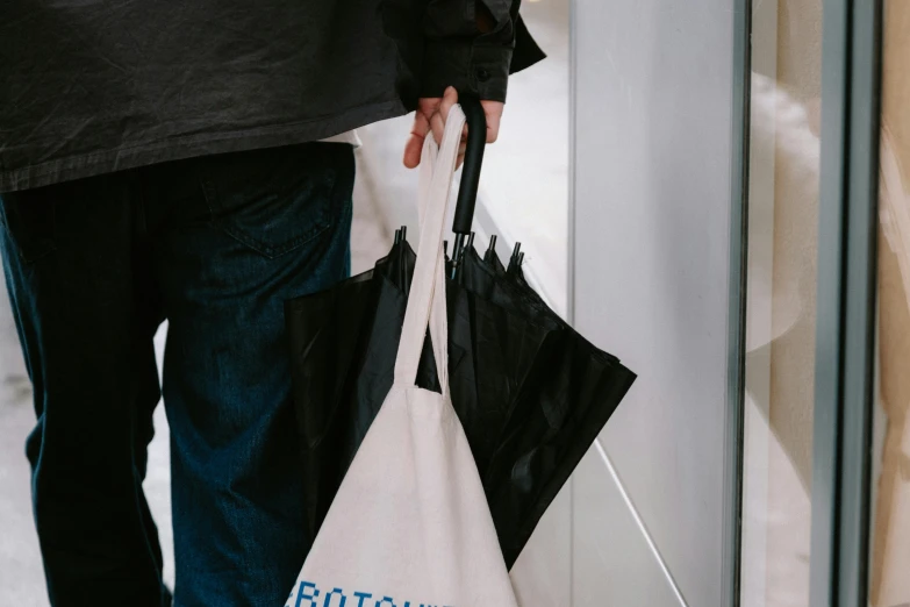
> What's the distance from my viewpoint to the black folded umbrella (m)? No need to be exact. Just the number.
1.5
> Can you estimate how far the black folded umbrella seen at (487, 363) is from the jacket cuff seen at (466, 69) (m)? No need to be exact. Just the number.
0.3
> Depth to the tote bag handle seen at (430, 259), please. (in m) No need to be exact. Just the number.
1.5
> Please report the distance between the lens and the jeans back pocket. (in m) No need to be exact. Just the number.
1.6
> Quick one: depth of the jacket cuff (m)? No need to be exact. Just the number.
1.6
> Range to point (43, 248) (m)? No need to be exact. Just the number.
1.6
